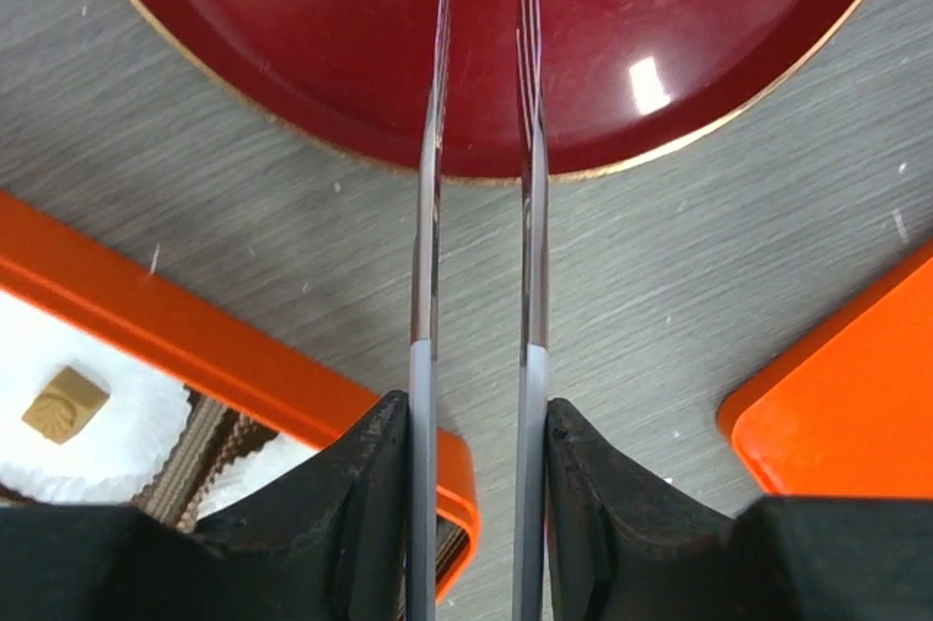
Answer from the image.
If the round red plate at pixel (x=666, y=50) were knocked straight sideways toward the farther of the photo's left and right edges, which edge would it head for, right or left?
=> left
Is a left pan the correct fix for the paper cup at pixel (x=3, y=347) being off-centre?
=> yes
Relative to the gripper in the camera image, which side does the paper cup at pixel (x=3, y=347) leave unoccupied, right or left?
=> right
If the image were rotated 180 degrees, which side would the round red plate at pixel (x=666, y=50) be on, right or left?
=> left
